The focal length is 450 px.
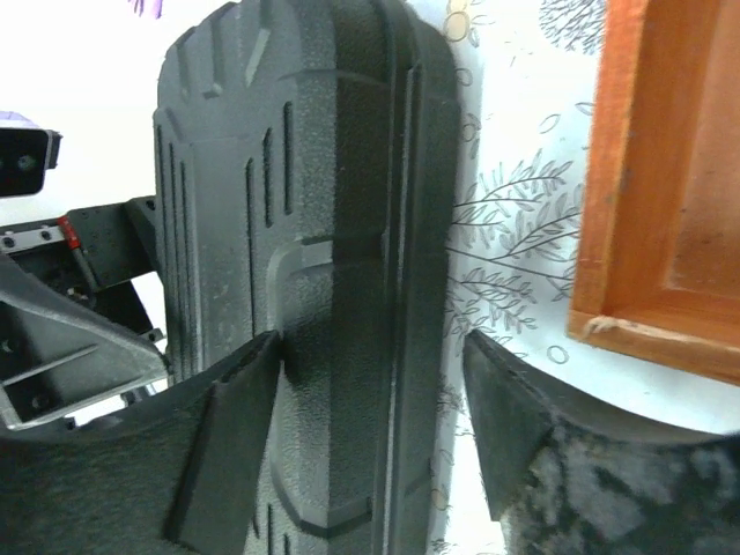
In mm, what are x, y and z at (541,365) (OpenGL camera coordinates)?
(56, -28, -150)

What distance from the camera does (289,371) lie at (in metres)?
0.14

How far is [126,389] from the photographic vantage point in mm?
205

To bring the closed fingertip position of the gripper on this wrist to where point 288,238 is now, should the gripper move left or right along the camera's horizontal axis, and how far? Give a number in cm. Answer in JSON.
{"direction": "left", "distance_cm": 2.5}

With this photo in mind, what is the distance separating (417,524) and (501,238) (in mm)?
114

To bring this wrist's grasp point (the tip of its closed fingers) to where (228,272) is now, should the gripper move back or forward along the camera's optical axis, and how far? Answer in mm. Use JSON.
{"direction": "forward", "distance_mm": 22}

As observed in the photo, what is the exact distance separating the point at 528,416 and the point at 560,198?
8.3 cm

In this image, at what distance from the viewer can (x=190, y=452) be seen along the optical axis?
7.1 cm

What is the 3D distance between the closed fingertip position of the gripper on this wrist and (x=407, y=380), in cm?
1.8

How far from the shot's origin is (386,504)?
155 millimetres

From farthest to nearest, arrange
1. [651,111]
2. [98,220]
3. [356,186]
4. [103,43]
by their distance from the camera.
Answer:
1. [103,43]
2. [98,220]
3. [356,186]
4. [651,111]

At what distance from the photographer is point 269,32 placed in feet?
0.43

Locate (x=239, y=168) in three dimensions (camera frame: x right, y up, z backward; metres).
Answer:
(-0.046, 0.039, -0.154)

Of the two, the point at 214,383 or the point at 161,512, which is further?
the point at 214,383

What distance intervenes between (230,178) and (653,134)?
12.9cm

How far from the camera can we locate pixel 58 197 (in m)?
0.60

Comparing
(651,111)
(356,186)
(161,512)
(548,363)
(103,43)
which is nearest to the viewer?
(161,512)

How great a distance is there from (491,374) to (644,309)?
3.5 cm

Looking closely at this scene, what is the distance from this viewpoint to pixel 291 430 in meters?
0.14

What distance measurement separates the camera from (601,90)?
3.22 inches

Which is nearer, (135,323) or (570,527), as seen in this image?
(570,527)

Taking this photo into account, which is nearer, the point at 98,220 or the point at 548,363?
the point at 548,363

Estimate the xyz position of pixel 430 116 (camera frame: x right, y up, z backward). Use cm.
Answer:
(1.7, 5.1, -13.8)

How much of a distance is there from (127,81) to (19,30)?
194 millimetres

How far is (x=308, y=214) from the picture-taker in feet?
0.41

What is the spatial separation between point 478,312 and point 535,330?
23mm

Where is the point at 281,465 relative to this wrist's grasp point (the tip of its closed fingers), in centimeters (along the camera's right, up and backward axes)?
(-3.0, -4.3, -0.2)
